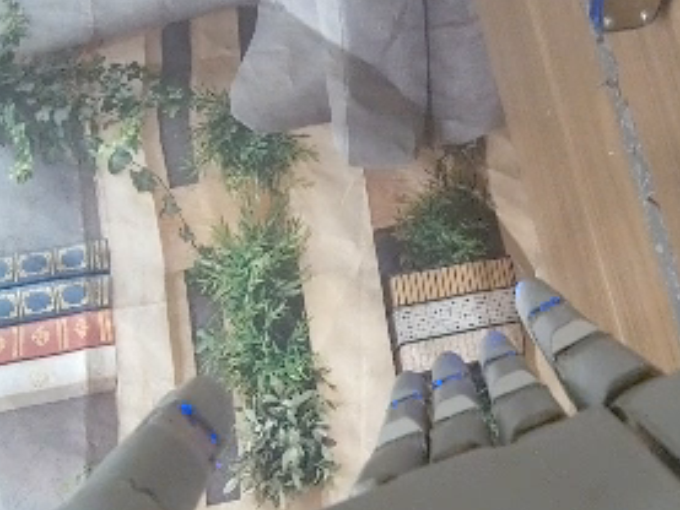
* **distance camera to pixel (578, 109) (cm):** 32.5
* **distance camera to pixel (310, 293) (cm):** 53.1
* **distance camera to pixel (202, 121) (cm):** 57.8
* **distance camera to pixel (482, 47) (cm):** 56.6
